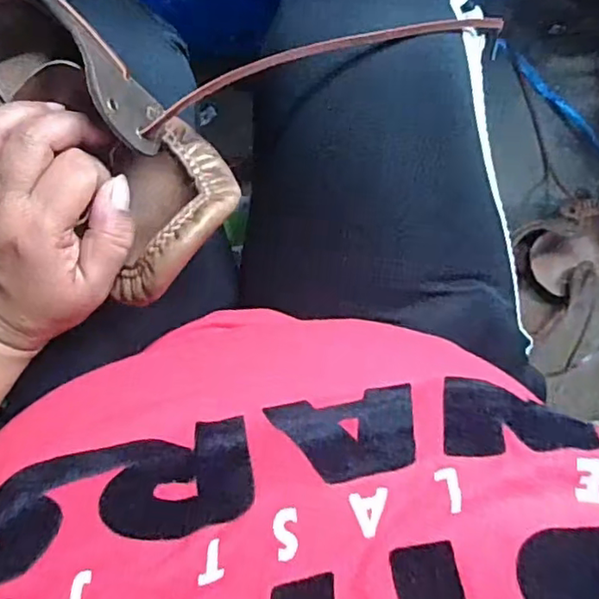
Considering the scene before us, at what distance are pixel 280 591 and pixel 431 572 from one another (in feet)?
0.142

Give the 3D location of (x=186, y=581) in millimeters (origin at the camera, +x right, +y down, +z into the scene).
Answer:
(-35, 77, 183)

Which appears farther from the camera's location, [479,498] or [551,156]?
[551,156]

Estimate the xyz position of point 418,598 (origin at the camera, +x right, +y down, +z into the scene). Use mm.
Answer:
(30, 78, 184)

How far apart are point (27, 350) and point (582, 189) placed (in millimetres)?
707

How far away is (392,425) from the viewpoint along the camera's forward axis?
0.215 m

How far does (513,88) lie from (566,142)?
99 millimetres

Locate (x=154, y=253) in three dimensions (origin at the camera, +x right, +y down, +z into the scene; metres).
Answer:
(-0.070, -0.024, 0.265)

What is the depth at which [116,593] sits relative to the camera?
18.1cm

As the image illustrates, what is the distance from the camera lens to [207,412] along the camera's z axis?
0.788ft

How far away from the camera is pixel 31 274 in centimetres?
25.7

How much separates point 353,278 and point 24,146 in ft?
0.625

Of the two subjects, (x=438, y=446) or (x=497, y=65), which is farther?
(x=497, y=65)

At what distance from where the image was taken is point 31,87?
0.865ft

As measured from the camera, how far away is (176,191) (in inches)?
11.83

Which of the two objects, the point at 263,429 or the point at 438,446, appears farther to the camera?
the point at 263,429

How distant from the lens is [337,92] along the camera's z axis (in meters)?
0.313

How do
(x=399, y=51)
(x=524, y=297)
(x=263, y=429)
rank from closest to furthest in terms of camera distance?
(x=263, y=429) → (x=399, y=51) → (x=524, y=297)

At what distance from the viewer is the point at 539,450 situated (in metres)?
0.202

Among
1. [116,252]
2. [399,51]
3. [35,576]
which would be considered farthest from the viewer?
[399,51]

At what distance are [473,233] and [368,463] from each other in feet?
0.608

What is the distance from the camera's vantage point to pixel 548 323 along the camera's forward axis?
78.1 centimetres

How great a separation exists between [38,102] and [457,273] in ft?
0.810
